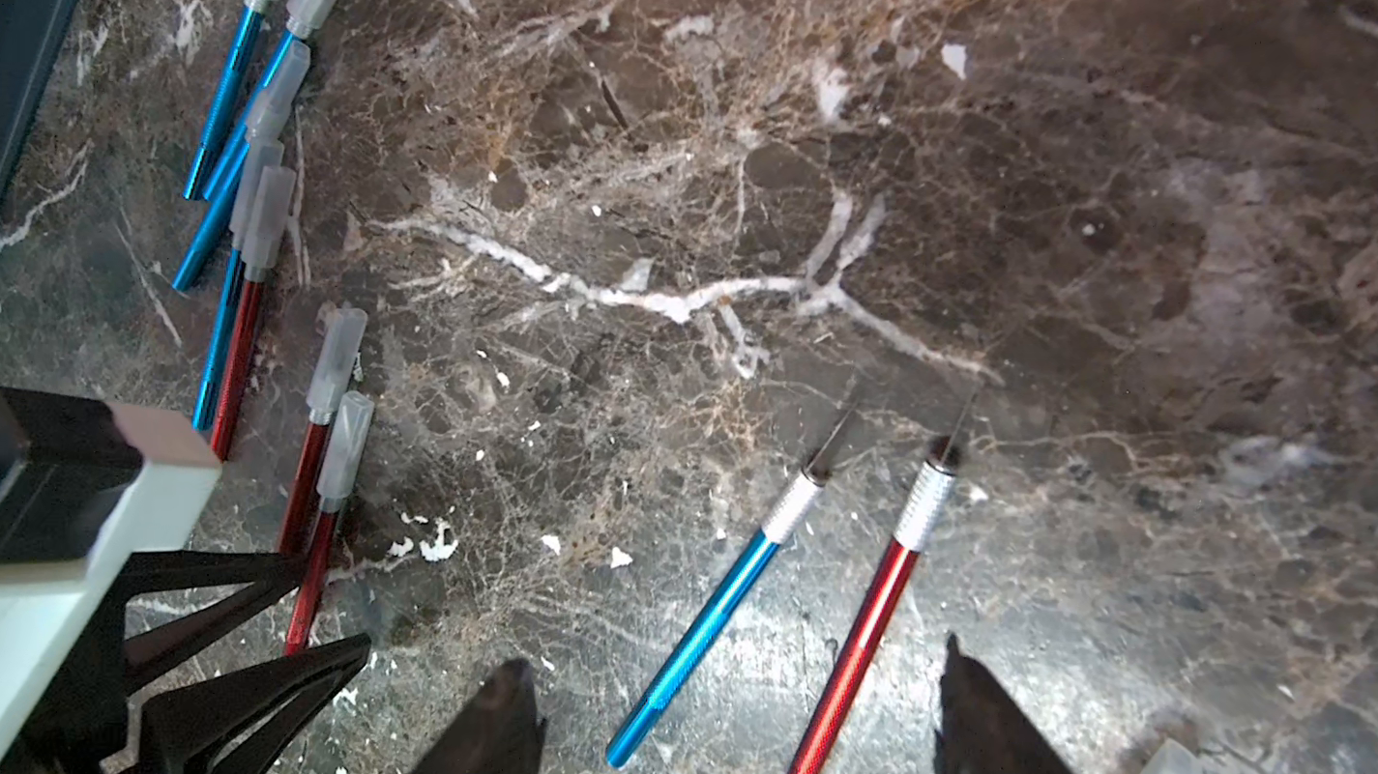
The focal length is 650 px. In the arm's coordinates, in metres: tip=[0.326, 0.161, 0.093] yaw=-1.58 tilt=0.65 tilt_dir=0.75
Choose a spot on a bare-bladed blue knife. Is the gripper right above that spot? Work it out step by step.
Bare-bladed blue knife: at (695, 636)
Where the gripper would land: (883, 526)
Gap right in the picture ~ -0.054 m
Gap up in the picture ~ -0.036 m
Picture right, in the arm's axes = (cos(yaw), sin(yaw)) = (cos(-1.58), sin(-1.58)) = (-0.009, -1.000)
Picture up, in the arm's axes = (-sin(yaw), cos(yaw)) = (1.000, -0.009)
Move = gap right * picture right + gap up * picture up = -0.054 * (-0.009, -1.000) + (-0.036) * (1.000, -0.009) = (-0.036, 0.054) m
Target = tip + move = (0.326, 0.161) + (-0.036, 0.054) = (0.290, 0.215) m
Length of the move = sqrt((-0.036)**2 + 0.054**2) = 0.065 m
Lined up (within 0.02 m)? 0.065 >= 0.02, so no
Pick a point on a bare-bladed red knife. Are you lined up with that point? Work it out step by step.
Bare-bladed red knife: at (858, 645)
Where the gripper would land: (883, 526)
Gap right in the picture ~ -0.005 m
Gap up in the picture ~ -0.027 m
Picture right, in the arm's axes = (cos(yaw), sin(yaw)) = (cos(-1.58), sin(-1.58)) = (-0.009, -1.000)
Picture up, in the arm's axes = (-sin(yaw), cos(yaw)) = (1.000, -0.009)
Move = gap right * picture right + gap up * picture up = -0.005 * (-0.009, -1.000) + (-0.027) * (1.000, -0.009) = (-0.027, 0.005) m
Target = tip + move = (0.326, 0.161) + (-0.027, 0.005) = (0.299, 0.166) m
Length of the move = sqrt((-0.027)**2 + 0.005**2) = 0.027 m
Lined up (within 0.02 m)? 0.027 >= 0.02, so no
